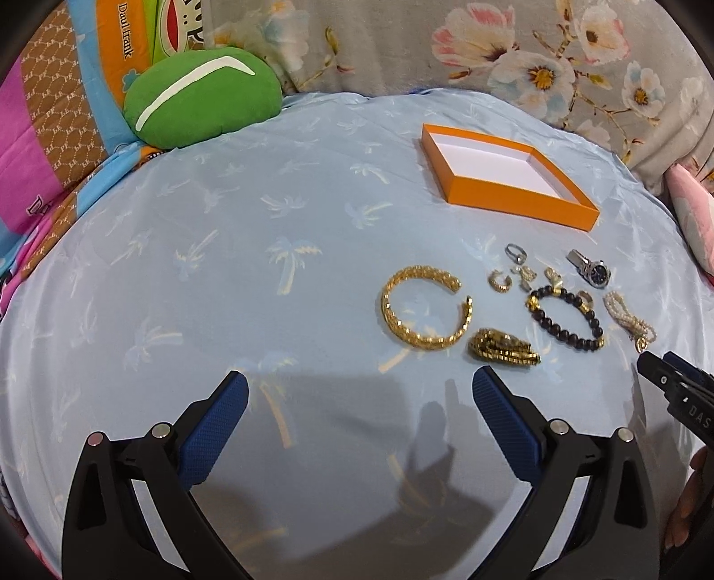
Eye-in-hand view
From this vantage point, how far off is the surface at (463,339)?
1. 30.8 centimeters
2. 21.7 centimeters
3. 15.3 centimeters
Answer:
3
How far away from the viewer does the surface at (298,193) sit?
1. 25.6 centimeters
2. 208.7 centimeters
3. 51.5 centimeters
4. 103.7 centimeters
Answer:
1
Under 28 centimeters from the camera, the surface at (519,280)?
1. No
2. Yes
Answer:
2
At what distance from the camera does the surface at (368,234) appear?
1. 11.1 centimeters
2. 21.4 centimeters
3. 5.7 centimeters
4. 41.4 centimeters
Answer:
2
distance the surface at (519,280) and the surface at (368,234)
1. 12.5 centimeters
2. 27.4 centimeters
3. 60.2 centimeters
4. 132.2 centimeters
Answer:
1
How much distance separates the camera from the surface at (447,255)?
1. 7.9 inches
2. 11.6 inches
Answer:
1
